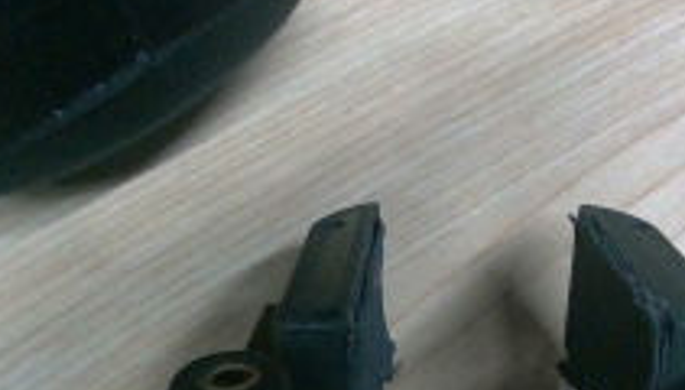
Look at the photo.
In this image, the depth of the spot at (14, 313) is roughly twelve centimetres.
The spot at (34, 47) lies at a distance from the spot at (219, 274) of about five centimetres.
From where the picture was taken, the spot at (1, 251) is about twelve centimetres away.
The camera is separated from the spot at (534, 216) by twelve centimetres.
